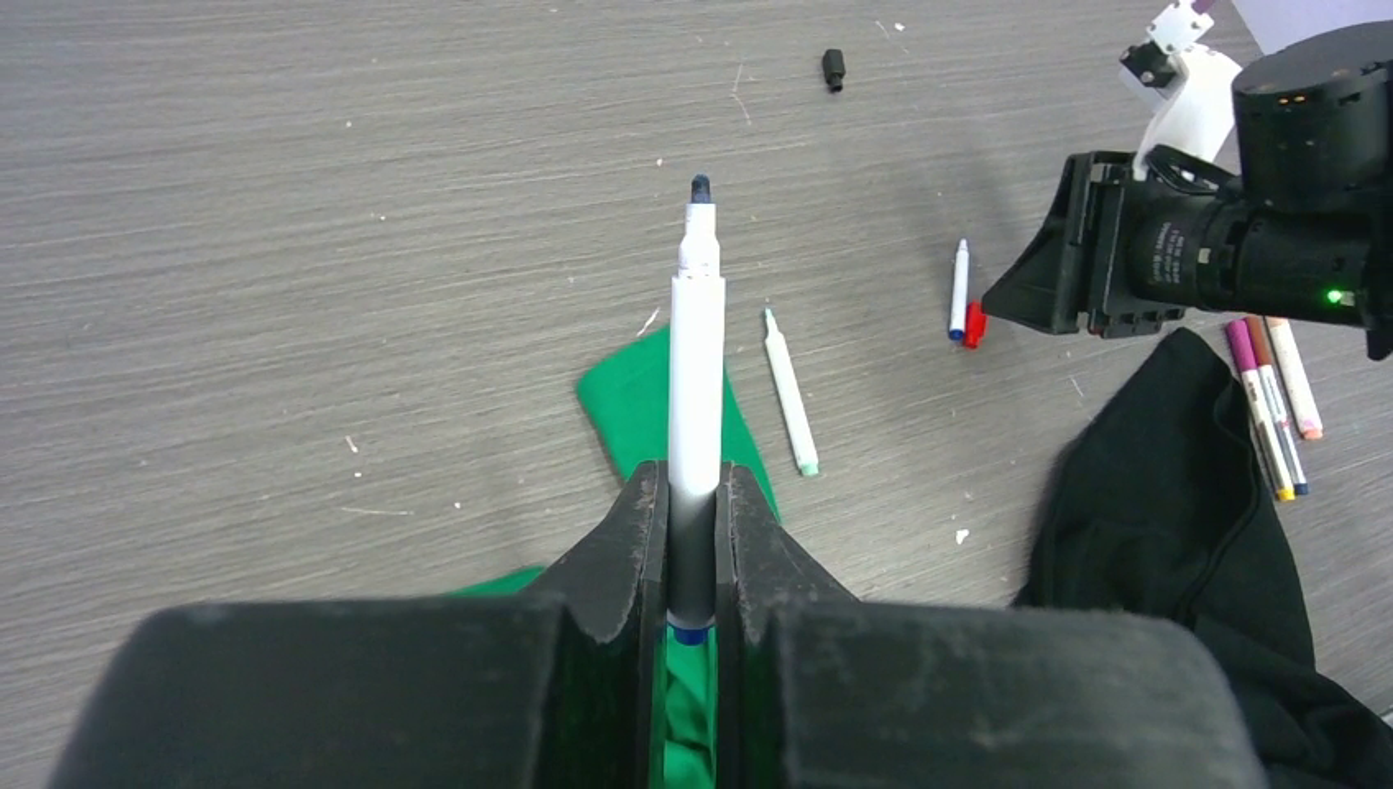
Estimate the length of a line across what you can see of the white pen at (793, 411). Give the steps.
Actual size ~ 11.3 cm
Edges: (765, 308), (811, 476)
Size in the image = sqrt((811 - 765)**2 + (476 - 308)**2) = 174 px
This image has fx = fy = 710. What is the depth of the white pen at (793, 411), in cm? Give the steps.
Distance = focal length * actual size / size in the image = 710 * 11.3 / 174 = 46.1 cm
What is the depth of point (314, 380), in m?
0.395
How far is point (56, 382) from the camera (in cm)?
36.6
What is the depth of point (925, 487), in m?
0.454
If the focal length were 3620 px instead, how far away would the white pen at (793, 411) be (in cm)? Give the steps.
Distance = focal length * actual size / size in the image = 3620 * 11.3 / 174 = 235.1 cm
